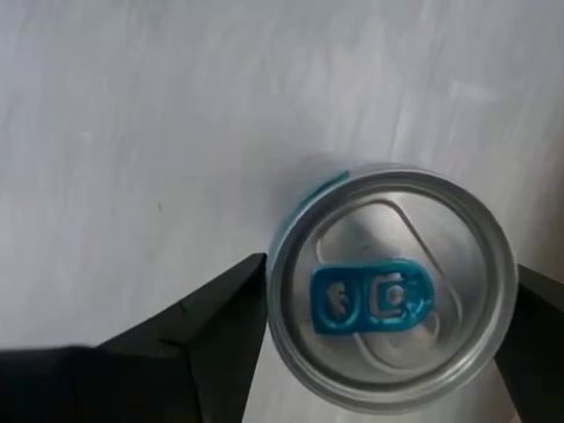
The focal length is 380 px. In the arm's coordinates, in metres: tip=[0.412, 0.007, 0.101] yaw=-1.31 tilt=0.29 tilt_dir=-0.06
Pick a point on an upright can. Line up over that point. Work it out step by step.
Upright can: at (389, 291)
Going straight down, the gripper lands at: (369, 275)
Gap right in the image ≈ 0.000 m
Gap up in the image ≈ 0.003 m
Image right, in the arm's axes = (cos(yaw), sin(yaw)) = (cos(-1.31), sin(-1.31)) = (0.258, -0.966)
Image up, in the arm's axes = (-sin(yaw), cos(yaw)) = (0.966, 0.258)
Move = gap right × image right + gap up × image up = 0.000 × (0.258, -0.966) + 0.003 × (0.966, 0.258) = (0.003, 0.001) m
Target = tip + move = (0.412, 0.007) + (0.003, 0.001) = (0.415, 0.008) m
Length of the move = √(0.003² + 0.001²) = 0.003 m
Already lined up (within 0.02 m)? 0.003 < 0.02, so yes
